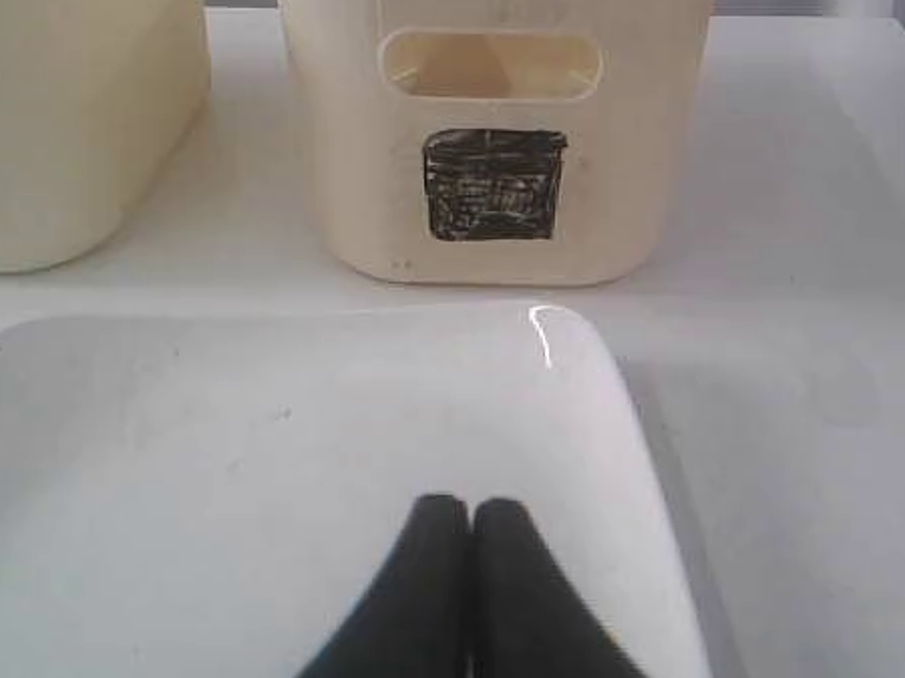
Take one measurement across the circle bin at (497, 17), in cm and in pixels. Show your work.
True size ≈ 15.3 cm
Edge pixels: (294, 71), (696, 71)
Size in the image = 696 - 294 = 402 px
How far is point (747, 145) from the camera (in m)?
0.56
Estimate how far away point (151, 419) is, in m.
0.38
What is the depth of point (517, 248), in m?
0.42
